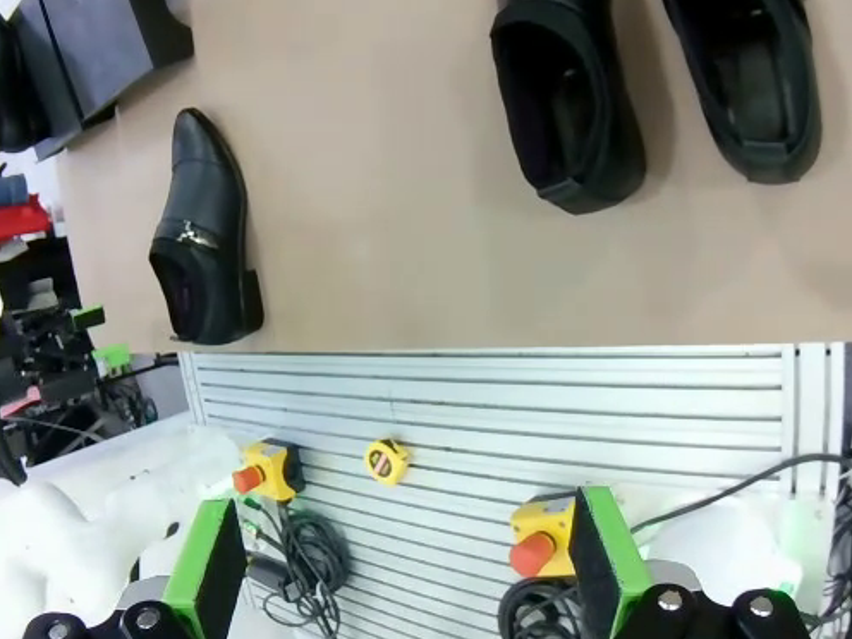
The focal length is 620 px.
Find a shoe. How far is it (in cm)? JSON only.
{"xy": [547, 31], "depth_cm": 34.5}
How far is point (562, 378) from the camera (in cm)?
63.3
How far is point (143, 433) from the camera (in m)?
2.244
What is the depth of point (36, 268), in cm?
174.9
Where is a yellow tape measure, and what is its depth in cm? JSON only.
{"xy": [387, 461], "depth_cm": 80.9}
